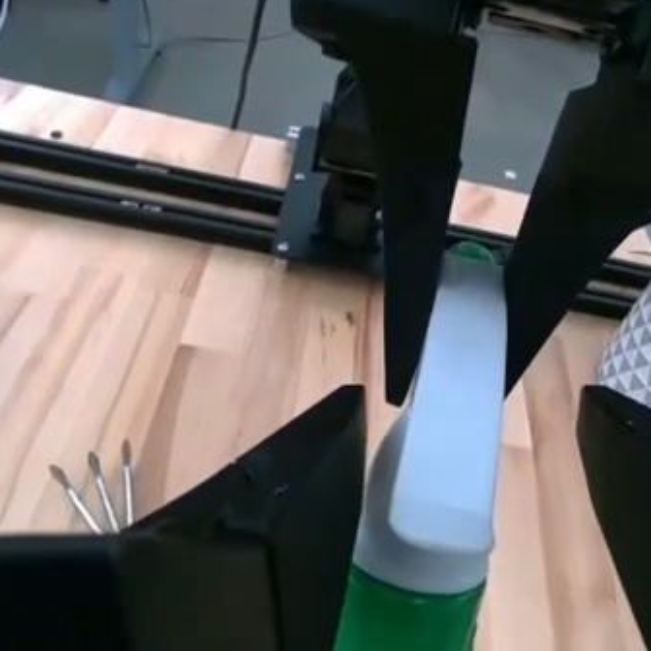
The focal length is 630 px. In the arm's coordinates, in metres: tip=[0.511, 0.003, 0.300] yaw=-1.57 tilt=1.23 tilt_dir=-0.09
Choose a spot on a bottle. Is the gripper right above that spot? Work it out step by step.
Bottle: pixel (429, 495)
Spot straight below the gripper: (477, 419)
Offset right in the image ≈ -0.013 m
Offset up in the image ≈ -0.025 m
Image right, in the arm's axes = (cos(yaw), sin(yaw)) = (cos(-1.57), sin(-1.57)) = (0.001, -1.000)
Image up, in the arm's axes = (-sin(yaw), cos(yaw)) = (1.000, 0.001)
Move = offset right × image right + offset up × image up = -0.013 × (0.001, -1.000) + (-0.025) × (1.000, 0.001) = (-0.025, 0.013) m
Goal = tip + move = (0.511, 0.003) + (-0.025, 0.013) = (0.486, 0.016) m
Distance to move = √((-0.025)² + 0.013²) = 0.028 m
Lined up (within 0.02 m)? 0.028 ≥ 0.02, so no
